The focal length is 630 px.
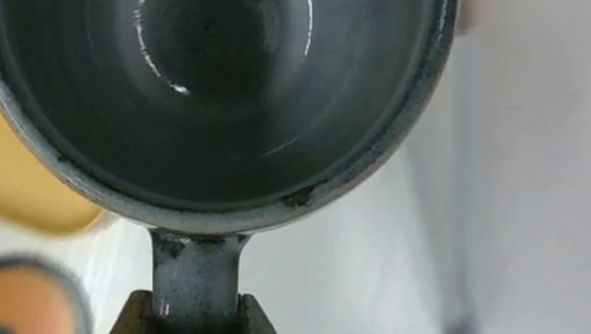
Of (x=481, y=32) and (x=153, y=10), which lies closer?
(x=153, y=10)

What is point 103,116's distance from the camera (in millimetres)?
115

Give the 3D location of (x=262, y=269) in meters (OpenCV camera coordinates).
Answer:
(-0.017, 0.052, 0.319)

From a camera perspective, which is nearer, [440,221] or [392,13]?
[392,13]

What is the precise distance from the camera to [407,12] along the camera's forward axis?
11.1 centimetres

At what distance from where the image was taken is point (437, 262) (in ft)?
1.037

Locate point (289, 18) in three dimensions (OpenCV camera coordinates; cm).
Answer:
(-0.2, -2.9, 12.9)

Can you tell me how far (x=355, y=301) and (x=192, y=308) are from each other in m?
0.212

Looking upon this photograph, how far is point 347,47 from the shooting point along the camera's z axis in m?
0.122

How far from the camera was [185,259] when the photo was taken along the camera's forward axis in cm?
11.4

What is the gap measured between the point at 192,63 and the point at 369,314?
0.218 m

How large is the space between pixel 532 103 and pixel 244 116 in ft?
0.736

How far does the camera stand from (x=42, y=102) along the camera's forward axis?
0.333ft

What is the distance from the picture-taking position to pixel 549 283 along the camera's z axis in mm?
314

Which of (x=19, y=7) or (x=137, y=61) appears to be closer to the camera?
(x=19, y=7)

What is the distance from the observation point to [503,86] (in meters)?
0.317

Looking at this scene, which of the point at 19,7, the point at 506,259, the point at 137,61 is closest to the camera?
the point at 19,7

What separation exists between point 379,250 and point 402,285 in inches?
0.81

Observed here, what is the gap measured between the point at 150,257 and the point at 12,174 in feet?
0.292

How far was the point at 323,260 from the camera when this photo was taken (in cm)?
31.8

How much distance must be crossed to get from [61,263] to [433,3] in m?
0.273

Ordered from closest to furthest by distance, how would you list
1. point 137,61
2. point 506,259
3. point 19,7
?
point 19,7 → point 137,61 → point 506,259

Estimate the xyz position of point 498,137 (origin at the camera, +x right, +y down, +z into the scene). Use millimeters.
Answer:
(95, -13, 317)
